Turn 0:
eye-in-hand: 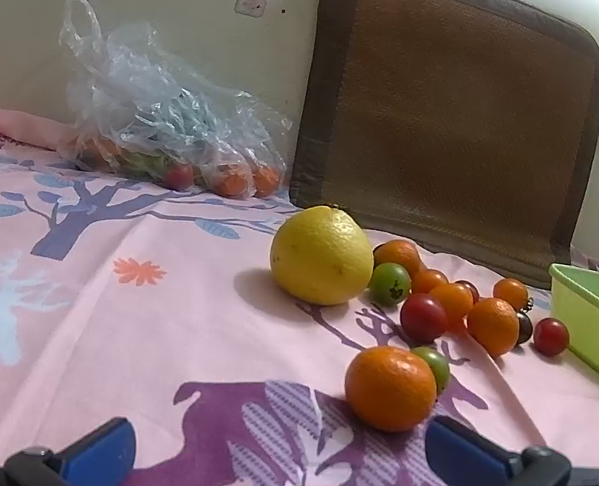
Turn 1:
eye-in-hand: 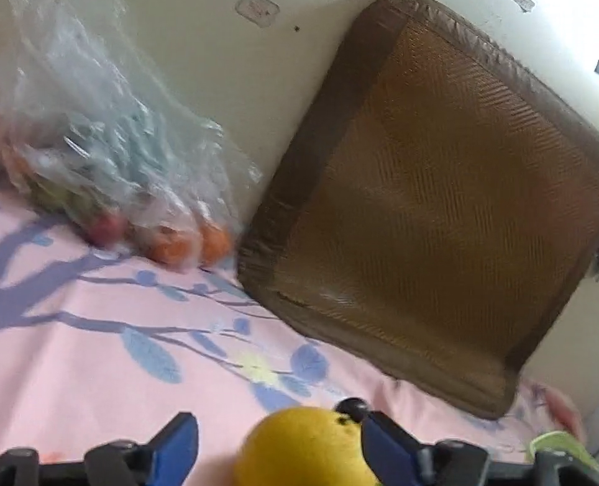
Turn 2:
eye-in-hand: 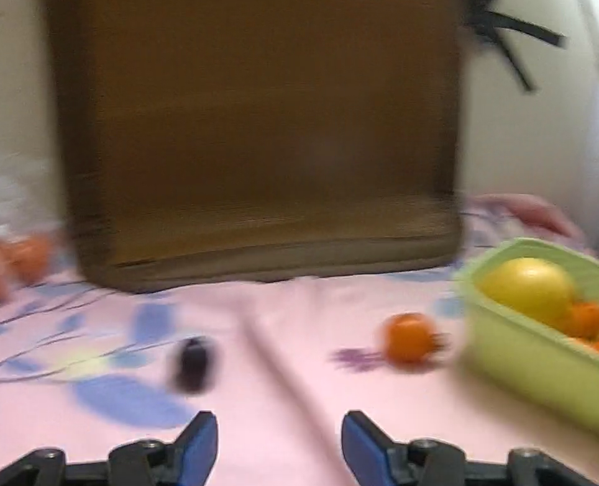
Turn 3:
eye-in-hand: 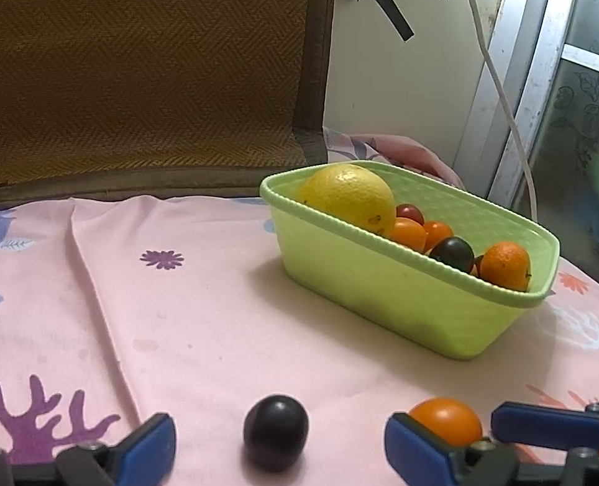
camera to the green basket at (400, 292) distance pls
223 mm.
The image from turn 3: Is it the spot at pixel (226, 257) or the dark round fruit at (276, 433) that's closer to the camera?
The dark round fruit at (276, 433).
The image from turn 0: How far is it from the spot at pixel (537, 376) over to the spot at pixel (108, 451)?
265 mm.
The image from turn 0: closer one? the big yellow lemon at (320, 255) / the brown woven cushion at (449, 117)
The big yellow lemon.
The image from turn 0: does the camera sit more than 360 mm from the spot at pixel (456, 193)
Yes.
